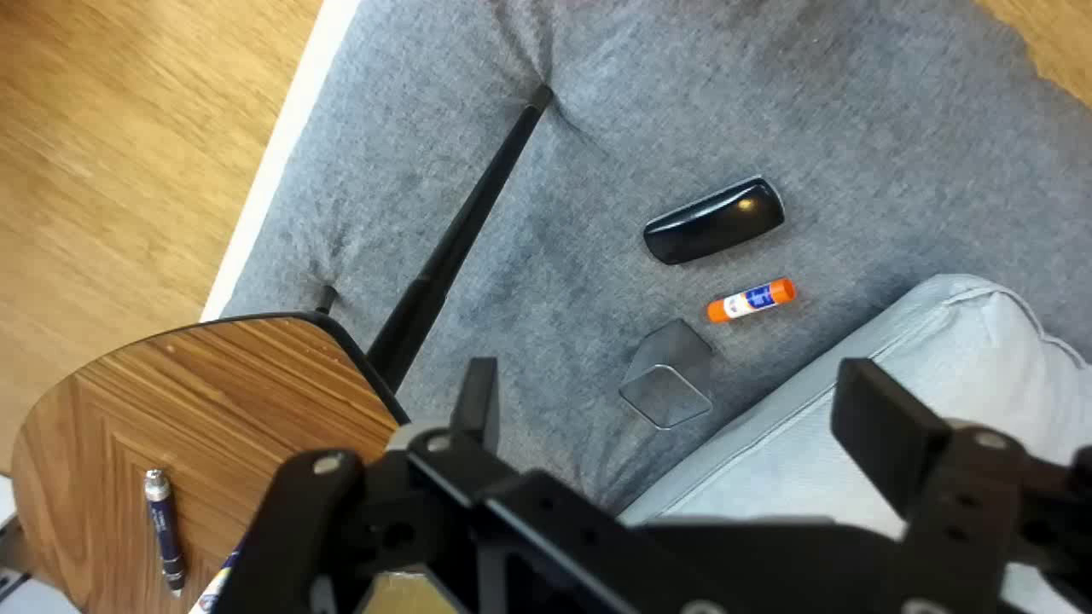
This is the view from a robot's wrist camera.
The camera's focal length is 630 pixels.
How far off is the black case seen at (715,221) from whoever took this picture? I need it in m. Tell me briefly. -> The black case seen at (715,221) appears at a camera distance of 0.69 m.
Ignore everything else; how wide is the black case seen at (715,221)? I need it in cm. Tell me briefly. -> Side to side, the width of the black case seen at (715,221) is about 6 cm.
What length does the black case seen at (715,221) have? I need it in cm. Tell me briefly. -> The real-world length of the black case seen at (715,221) comes to approximately 16 cm.
